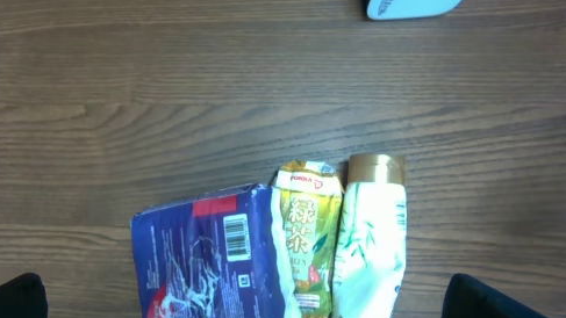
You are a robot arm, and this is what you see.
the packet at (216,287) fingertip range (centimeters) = 19
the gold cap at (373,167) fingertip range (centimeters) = 25
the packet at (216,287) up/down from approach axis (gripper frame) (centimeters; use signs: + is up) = -13
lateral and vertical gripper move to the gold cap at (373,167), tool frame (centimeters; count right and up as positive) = (12, -7)
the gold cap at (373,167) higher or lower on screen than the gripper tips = higher
